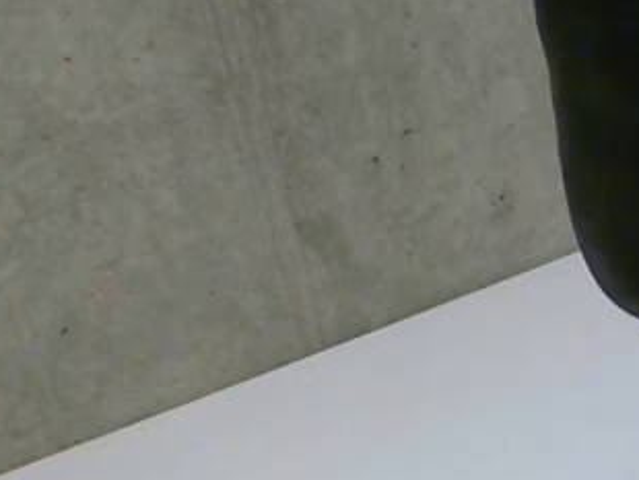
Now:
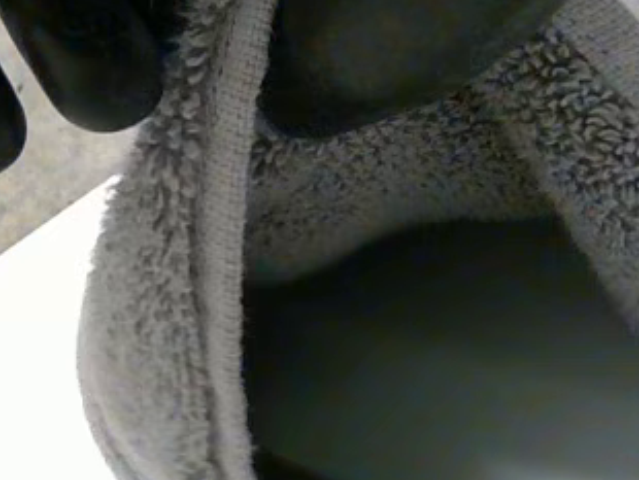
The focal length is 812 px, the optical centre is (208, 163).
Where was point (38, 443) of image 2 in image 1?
out of view
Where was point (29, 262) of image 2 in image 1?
out of view
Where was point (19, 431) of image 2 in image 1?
out of view
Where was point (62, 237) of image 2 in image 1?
out of view
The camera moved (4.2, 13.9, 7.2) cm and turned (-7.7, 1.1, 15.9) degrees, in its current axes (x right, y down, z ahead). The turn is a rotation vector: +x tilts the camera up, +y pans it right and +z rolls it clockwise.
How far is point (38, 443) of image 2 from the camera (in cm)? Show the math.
In image 1: out of view, so can't triangulate
Estimated depth ≈ 38.5 cm
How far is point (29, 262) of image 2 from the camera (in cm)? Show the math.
In image 1: out of view, so can't triangulate
Estimated depth ≈ 59.3 cm
